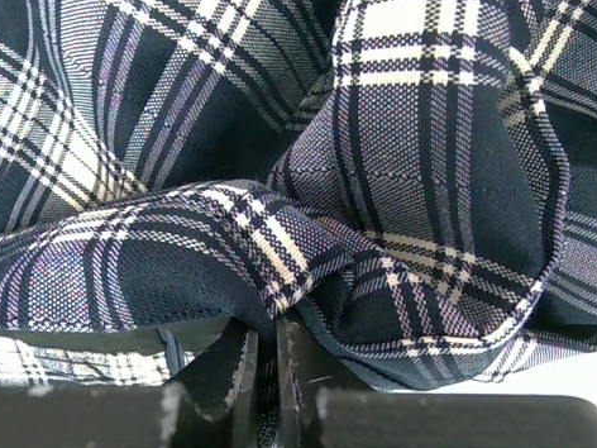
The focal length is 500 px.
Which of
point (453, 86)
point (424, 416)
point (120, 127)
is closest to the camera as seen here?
point (424, 416)

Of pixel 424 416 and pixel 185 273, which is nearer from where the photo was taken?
pixel 424 416

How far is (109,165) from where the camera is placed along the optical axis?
0.19 metres

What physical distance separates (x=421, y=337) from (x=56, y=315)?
104 millimetres

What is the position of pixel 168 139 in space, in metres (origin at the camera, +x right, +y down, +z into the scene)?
(-0.047, -0.030, 0.180)

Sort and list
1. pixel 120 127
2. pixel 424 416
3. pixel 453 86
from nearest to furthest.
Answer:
1. pixel 424 416
2. pixel 453 86
3. pixel 120 127

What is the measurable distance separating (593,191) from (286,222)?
88mm

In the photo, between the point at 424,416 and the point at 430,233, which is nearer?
the point at 424,416

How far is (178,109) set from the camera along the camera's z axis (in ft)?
0.58

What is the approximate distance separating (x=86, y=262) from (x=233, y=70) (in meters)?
0.08

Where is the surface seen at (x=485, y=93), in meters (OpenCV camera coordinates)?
(0.045, -0.032, 0.130)

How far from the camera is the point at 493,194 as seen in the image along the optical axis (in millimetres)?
139

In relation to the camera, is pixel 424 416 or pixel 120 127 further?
pixel 120 127

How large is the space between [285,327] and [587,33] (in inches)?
4.31

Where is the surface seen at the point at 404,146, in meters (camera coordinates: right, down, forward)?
(0.027, -0.021, 0.138)

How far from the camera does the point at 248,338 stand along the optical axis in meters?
0.12

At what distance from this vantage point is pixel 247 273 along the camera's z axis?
0.442 feet

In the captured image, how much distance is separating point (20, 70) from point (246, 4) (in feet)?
0.25

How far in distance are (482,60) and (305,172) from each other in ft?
0.19

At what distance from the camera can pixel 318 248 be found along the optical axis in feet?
0.47

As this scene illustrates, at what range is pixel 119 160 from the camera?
184mm

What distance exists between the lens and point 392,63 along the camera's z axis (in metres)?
0.13

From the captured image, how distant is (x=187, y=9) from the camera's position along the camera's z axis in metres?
0.16
